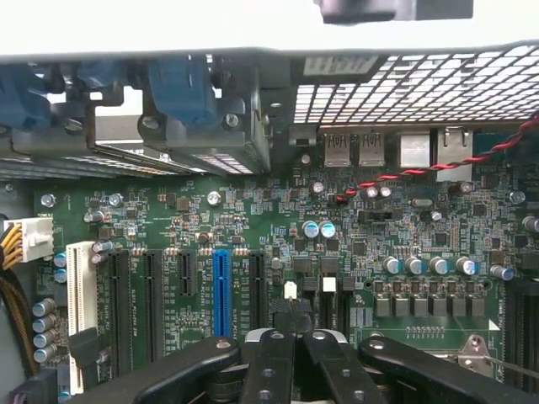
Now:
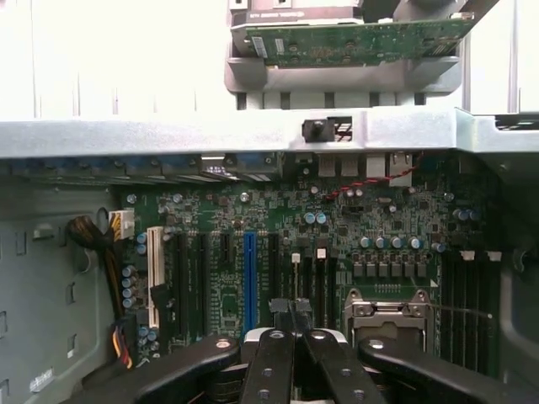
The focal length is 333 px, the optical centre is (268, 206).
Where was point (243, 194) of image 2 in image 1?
[212, 194]
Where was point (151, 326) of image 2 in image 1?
[73, 391]
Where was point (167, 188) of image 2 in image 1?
[99, 184]
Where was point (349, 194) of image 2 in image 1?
[371, 193]
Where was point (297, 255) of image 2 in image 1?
[293, 286]
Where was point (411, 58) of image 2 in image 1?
out of view
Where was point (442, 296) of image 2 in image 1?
[507, 345]
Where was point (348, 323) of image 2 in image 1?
hidden
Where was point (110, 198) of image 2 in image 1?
[18, 199]
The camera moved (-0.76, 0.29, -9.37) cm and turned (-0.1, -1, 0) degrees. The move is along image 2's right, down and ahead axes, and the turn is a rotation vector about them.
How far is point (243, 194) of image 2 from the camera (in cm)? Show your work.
In image 1: (212, 194)
Lens distortion: small
With the camera's turn undone = (212, 194) rotated by (0.1, 1, 0) degrees = (218, 193)
Parallax in x = 218 - 243 = -25 px
Pixels from centre = 218 - 268 = -50 px
Depth = (focal length · move right - pixels from centre · move ahead) / parallax = (333 · (-0.76) - (-50) · (-9.37)) / (-25) = (-253.08 - 468.5) / (-25) = -721.58 / (-25) = 28.9 cm
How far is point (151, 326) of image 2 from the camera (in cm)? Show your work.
In image 1: (73, 391)
Lens distortion: small
With the camera's turn undone = (73, 391) rotated by (0.1, 1, 0) degrees = (81, 388)
Parallax in x = 81 - 151 = -70 px
Pixels from centre = 81 - 268 = -187 px
Depth = (focal length · move right - pixels from centre · move ahead) / parallax = (333 · (-0.76) - (-187) · (-9.37)) / (-70) = (-253.08 - 1752.19) / (-70) = -2005.27 / (-70) = 28.6 cm
